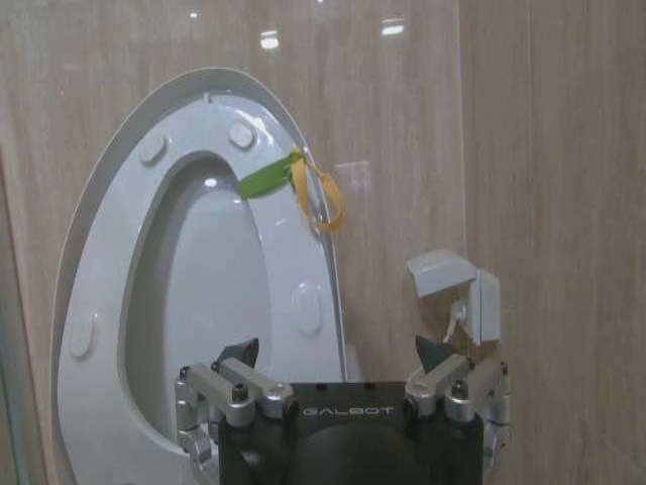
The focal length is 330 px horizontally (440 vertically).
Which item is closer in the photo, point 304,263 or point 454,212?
point 304,263

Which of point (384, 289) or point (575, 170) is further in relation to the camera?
point (384, 289)

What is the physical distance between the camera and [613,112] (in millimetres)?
371

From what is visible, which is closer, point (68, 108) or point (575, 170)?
point (575, 170)

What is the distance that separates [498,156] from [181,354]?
624 mm

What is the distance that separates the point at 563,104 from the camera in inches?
17.75

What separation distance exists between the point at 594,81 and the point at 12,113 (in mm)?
1118

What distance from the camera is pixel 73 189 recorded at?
0.753 meters

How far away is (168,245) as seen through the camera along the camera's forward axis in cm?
47.2

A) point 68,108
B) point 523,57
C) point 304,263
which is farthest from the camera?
point 68,108

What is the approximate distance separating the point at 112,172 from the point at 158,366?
0.738 feet

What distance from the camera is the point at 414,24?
0.691m

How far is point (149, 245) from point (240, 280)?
133 mm

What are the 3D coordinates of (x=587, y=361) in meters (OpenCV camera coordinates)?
(0.342, 0.113, 0.424)

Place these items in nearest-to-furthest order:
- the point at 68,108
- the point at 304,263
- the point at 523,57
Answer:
the point at 304,263, the point at 523,57, the point at 68,108

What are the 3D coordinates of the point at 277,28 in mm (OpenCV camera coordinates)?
(-108, -356, 711)

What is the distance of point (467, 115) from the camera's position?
68.4 centimetres

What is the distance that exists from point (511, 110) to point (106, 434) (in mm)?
730

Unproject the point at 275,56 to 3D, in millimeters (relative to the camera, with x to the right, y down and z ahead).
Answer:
(-112, -312, 713)

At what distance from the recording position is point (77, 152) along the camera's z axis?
2.462 feet

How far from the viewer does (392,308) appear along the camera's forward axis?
0.698 meters

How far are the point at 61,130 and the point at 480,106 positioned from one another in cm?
94.0

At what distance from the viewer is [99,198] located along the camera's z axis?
1.542 feet
